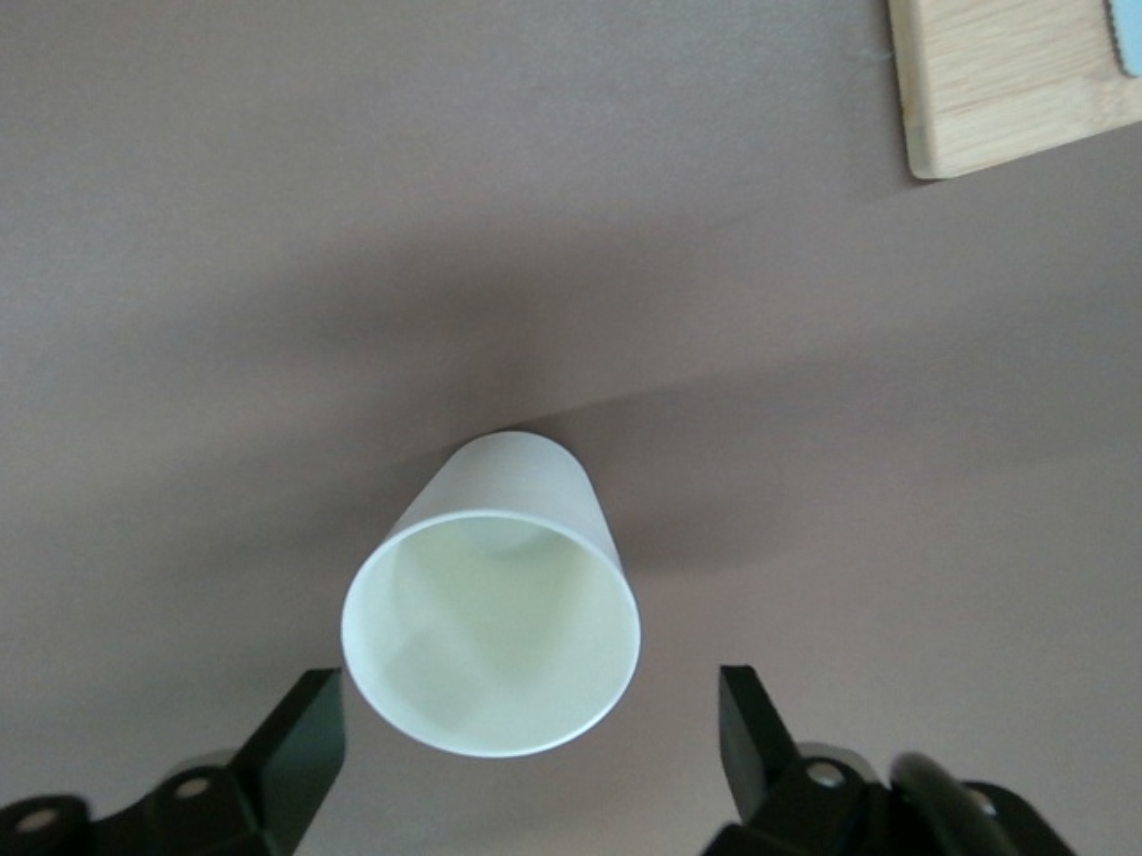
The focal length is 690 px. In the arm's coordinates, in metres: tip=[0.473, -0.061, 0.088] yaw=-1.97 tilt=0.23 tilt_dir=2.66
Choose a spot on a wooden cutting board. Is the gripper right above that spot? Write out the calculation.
Wooden cutting board: pixel (1005, 79)
Where the gripper would land: (547, 506)
Offset right in the picture ≈ 0.131 m
Offset up in the picture ≈ 0.138 m
Picture right, in the arm's axes = (cos(yaw), sin(yaw)) = (cos(-1.97), sin(-1.97)) = (-0.389, -0.921)
Picture up, in the arm's axes = (-sin(yaw), cos(yaw)) = (0.921, -0.389)
Move = offset right × picture right + offset up × picture up = 0.131 × (-0.389, -0.921) + 0.138 × (0.921, -0.389) = (0.076, -0.174) m
Target = tip + move = (0.473, -0.061) + (0.076, -0.174) = (0.549, -0.235) m
Distance to move = √(0.076² + (-0.174)²) = 0.190 m
Lined up (within 0.02 m)? 0.190 ≥ 0.02, so no
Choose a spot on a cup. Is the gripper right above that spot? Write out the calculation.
Cup: pixel (489, 619)
Where the gripper would land: (547, 506)
Offset right in the picture ≈ -0.019 m
Offset up in the picture ≈ -0.023 m
Picture right, in the arm's axes = (cos(yaw), sin(yaw)) = (cos(-1.97), sin(-1.97)) = (-0.389, -0.921)
Picture up, in the arm's axes = (-sin(yaw), cos(yaw)) = (0.921, -0.389)
Move = offset right × picture right + offset up × picture up = -0.019 × (-0.389, -0.921) + (-0.023) × (0.921, -0.389) = (-0.014, 0.026) m
Target = tip + move = (0.473, -0.061) + (-0.014, 0.026) = (0.459, -0.035) m
Distance to move = √((-0.014)² + 0.026²) = 0.030 m
Lined up (within 0.02 m)? 0.030 ≥ 0.02, so no
